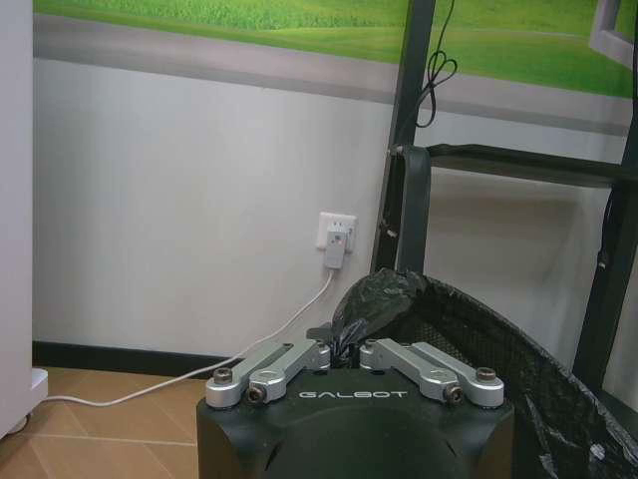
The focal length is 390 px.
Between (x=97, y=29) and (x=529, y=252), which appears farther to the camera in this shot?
(x=529, y=252)

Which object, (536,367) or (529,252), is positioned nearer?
(536,367)

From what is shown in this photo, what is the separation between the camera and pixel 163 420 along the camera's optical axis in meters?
0.79

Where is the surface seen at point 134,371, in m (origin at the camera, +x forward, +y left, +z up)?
(0.938, 0.446, -0.303)

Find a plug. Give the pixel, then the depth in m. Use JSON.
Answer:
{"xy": [336, 240], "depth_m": 0.887}

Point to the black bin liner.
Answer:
(384, 293)

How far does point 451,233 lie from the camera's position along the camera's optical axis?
935mm

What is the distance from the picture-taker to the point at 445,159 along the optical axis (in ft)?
2.17

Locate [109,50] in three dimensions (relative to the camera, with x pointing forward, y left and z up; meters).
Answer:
(0.822, 0.445, 0.412)

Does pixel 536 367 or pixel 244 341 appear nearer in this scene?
pixel 536 367

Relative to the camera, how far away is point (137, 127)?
33.56 inches

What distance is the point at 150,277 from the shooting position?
0.91m

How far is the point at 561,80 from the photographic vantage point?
89.1cm

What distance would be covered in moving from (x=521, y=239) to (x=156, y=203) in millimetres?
868

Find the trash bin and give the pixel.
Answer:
(498, 370)

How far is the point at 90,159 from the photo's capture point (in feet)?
2.82

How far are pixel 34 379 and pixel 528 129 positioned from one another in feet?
3.74

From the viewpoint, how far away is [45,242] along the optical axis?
88.4 centimetres

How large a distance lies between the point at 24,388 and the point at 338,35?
90.3cm

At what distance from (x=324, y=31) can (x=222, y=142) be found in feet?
1.07
